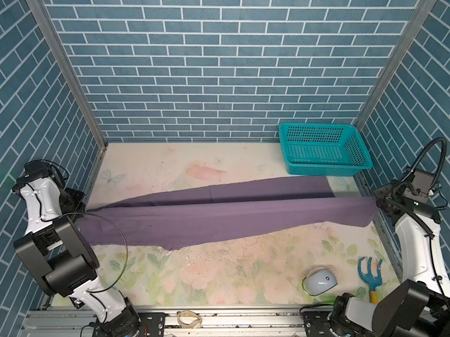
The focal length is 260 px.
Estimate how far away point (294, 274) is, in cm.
85.7
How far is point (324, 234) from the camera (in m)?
0.96
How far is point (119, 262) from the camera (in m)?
0.87
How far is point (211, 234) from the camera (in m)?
0.92
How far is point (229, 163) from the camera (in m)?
1.17
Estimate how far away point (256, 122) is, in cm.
118.6
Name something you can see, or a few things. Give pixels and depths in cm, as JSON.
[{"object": "teal plastic mesh basket", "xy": [306, 149], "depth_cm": 122.5}, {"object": "beige rubber band loop", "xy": [195, 321], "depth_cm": 75.2}]
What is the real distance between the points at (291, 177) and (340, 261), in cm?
36.0
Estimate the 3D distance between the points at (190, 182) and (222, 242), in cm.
29.9
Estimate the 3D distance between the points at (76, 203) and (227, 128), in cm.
69.8
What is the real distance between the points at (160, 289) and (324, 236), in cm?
60.0
